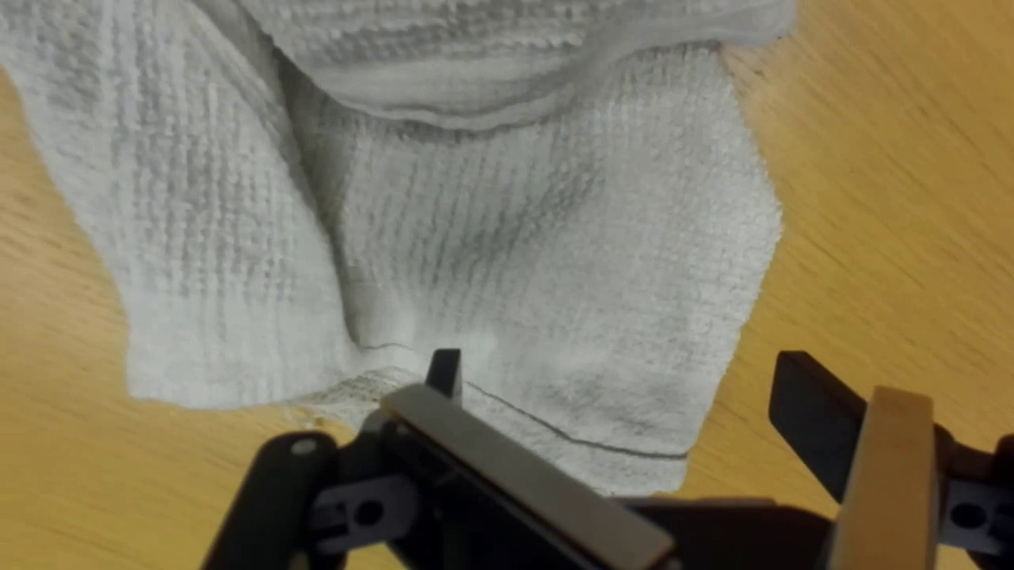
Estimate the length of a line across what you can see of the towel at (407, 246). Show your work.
Actual size ≈ 21.0 cm
Endpoints: (95, 246), (774, 246)
Apparent size = 774 - 95 = 679 px
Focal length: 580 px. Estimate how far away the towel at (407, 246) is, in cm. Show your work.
Depth = focal length · actual size / apparent size = 580 · 21.0 / 679 = 17.9 cm
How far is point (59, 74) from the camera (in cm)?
15.0
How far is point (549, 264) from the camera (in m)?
0.20
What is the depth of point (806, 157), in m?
0.20
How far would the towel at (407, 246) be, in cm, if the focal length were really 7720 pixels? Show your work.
Depth = focal length · actual size / apparent size = 7720 · 21.0 / 679 = 238.8 cm
